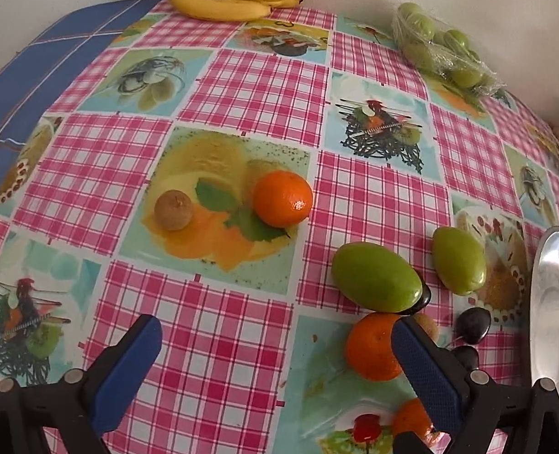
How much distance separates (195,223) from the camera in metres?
0.18

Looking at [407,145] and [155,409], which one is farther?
[407,145]

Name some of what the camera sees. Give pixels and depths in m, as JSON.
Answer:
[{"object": "small kiwi", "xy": [173, 210], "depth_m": 0.159}]

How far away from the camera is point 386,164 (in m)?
0.22

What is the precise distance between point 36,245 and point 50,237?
0.050 feet

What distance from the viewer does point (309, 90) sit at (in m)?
0.25

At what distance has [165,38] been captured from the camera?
0.893 feet

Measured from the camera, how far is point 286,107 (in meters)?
0.23

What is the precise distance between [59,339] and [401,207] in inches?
10.40

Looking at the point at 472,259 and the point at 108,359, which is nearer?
the point at 108,359

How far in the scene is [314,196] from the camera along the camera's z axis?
0.20m

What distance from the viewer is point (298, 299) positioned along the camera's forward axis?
16.6cm

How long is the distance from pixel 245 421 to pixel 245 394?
1.7 cm

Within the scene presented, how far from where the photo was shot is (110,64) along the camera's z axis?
0.24 meters

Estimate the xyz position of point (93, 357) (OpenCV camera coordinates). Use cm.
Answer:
(-11.4, 7.9, 13.0)

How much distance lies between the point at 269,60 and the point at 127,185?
19.4 cm

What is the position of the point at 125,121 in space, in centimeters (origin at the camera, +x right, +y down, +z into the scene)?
(-13.4, -9.3, 20.7)

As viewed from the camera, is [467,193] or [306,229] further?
[467,193]
